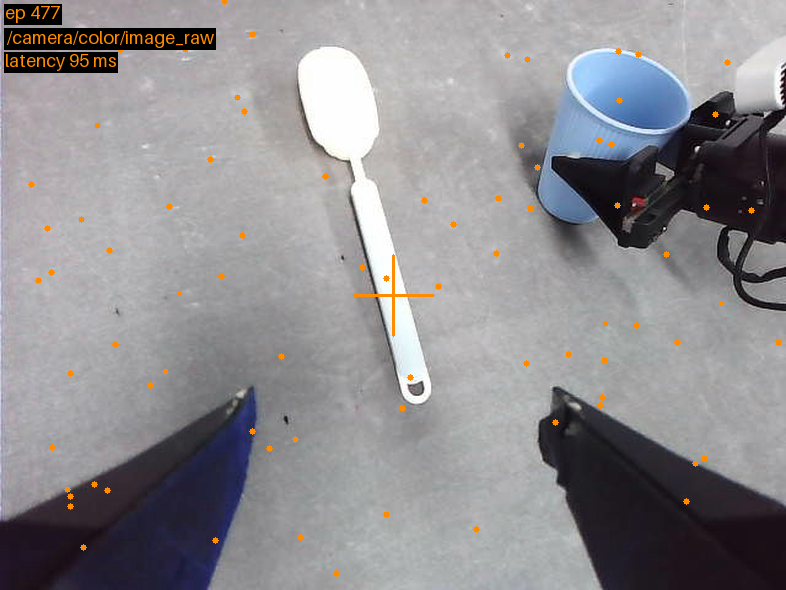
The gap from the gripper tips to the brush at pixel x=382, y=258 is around 255 mm.
